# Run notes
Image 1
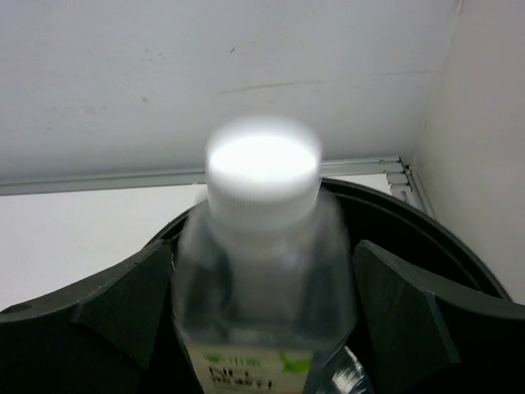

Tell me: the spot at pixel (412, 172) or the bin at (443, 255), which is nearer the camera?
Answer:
Out of the spot at pixel (412, 172) and the bin at (443, 255), closest to the camera is the bin at (443, 255).
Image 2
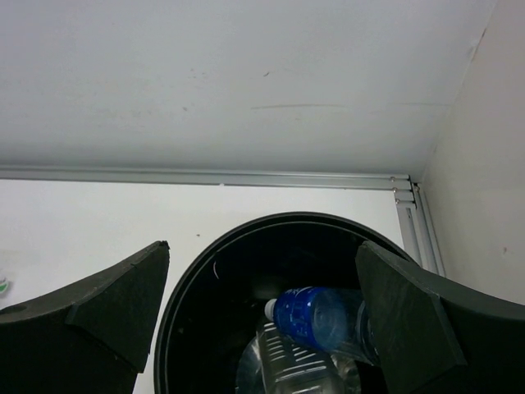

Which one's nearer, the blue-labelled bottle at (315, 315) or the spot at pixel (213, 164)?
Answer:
Between the blue-labelled bottle at (315, 315) and the spot at pixel (213, 164), the lens is nearest to the blue-labelled bottle at (315, 315).
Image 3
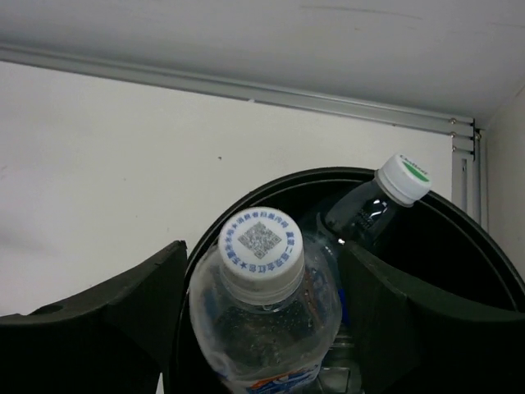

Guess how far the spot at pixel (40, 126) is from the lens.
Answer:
Measured from the camera, the spot at pixel (40, 126) is 22.9 inches away.
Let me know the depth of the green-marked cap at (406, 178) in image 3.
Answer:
The green-marked cap at (406, 178) in image 3 lies at roughly 7.7 inches from the camera.
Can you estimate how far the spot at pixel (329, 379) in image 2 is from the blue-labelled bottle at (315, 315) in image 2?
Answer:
From the blue-labelled bottle at (315, 315) in image 2 to the spot at pixel (329, 379) in image 2 it is 2.5 inches.
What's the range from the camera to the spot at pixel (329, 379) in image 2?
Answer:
Relative to the camera, the spot at pixel (329, 379) in image 2 sits at a depth of 12.9 inches.
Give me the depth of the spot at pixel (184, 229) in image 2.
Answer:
The distance between the camera and the spot at pixel (184, 229) in image 2 comes out to 24.9 inches.
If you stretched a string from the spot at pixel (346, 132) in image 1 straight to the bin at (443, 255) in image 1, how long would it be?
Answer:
Straight-line distance, the spot at pixel (346, 132) in image 1 to the bin at (443, 255) in image 1: 17.4 inches.
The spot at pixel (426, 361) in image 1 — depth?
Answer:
The z-distance from the camera to the spot at pixel (426, 361) in image 1 is 3.3 inches.
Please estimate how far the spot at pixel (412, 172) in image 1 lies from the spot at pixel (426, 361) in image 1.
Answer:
Measured in 3D, the distance from the spot at pixel (412, 172) in image 1 to the spot at pixel (426, 361) in image 1 is 23.7 inches.
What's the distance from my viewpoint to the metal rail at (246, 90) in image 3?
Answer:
The metal rail at (246, 90) in image 3 appears at a camera distance of 24.2 inches.
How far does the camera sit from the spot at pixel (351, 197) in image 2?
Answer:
The spot at pixel (351, 197) in image 2 sits 26.0 inches from the camera.
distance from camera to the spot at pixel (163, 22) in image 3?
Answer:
The spot at pixel (163, 22) in image 3 lies at roughly 22.1 inches from the camera.
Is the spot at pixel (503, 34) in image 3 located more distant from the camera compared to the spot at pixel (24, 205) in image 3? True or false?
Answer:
false
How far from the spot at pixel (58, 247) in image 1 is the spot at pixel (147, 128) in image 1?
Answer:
The real-world distance between the spot at pixel (147, 128) in image 1 and the spot at pixel (58, 247) in image 1 is approximately 10.2 inches.
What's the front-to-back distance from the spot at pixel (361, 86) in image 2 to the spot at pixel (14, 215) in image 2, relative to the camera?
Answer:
From the viewpoint, the spot at pixel (14, 215) in image 2 is farther than the spot at pixel (361, 86) in image 2 by approximately 4.2 inches.
